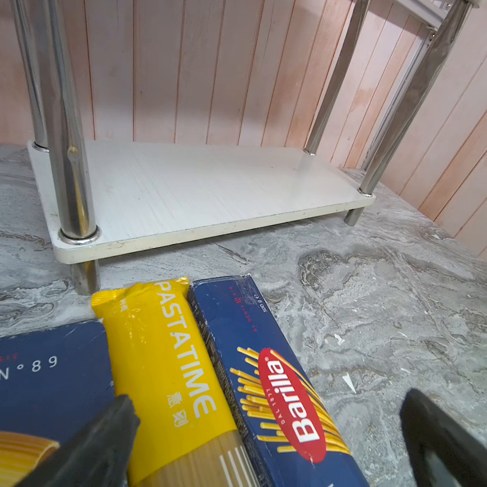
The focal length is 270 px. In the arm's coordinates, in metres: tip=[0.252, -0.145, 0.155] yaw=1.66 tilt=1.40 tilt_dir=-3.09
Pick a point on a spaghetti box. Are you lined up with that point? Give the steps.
Spaghetti box: at (295, 445)
Spot straight below the gripper: below the picture
Error right in the picture ≈ 0.050 m
Error up in the picture ≈ 0.032 m
Picture right, in the arm's axes = (cos(yaw), sin(yaw)) = (cos(1.66), sin(1.66)) = (-0.089, 0.996)
Picture up, in the arm's axes = (-sin(yaw), cos(yaw)) = (-0.996, -0.089)
Move = error right * picture right + error up * picture up = 0.050 * (-0.089, 0.996) + 0.032 * (-0.996, -0.089) = (-0.036, 0.047) m
Goal = tip + move = (0.252, -0.145) + (-0.036, 0.047) = (0.216, -0.098) m
Length of the move = sqrt((-0.036)^2 + 0.047^2) = 0.059 m
Lined up (within 0.02 m)? 0.059 >= 0.02, so no
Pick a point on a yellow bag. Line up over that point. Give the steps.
Yellow bag: at (160, 360)
Spot straight below the gripper: below the picture
Error right in the picture ≈ -0.054 m
Error up in the picture ≈ 0.077 m
Picture right, in the arm's axes = (cos(yaw), sin(yaw)) = (cos(1.66), sin(1.66)) = (-0.089, 0.996)
Picture up, in the arm's axes = (-sin(yaw), cos(yaw)) = (-0.996, -0.089)
Move = error right * picture right + error up * picture up = -0.054 * (-0.089, 0.996) + 0.077 * (-0.996, -0.089) = (-0.072, -0.061) m
Goal = tip + move = (0.252, -0.145) + (-0.072, -0.061) = (0.180, -0.206) m
Length of the move = sqrt((-0.072)^2 + (-0.061)^2) = 0.094 m
Lined up before moving (within 0.02 m)? 0.094 >= 0.02, so no
